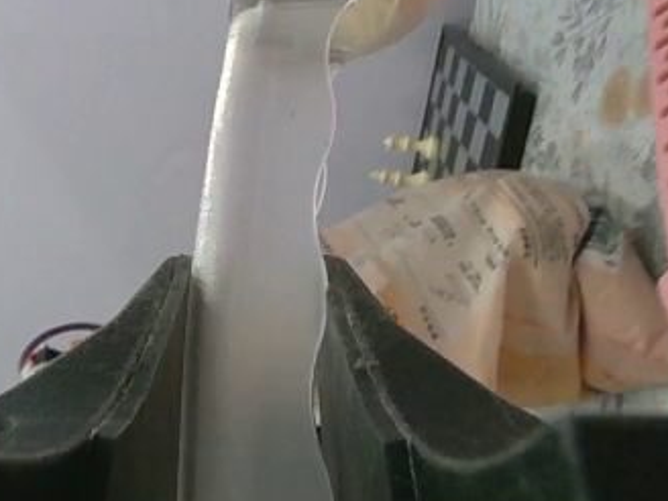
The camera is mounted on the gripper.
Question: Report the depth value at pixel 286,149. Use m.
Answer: Approximately 0.140m

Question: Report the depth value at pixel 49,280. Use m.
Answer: Approximately 1.005m

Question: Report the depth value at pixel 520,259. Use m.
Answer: Approximately 0.423m

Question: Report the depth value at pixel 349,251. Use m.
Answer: Approximately 0.477m

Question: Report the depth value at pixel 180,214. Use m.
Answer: Approximately 0.990m

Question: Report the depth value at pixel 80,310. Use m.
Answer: Approximately 1.027m

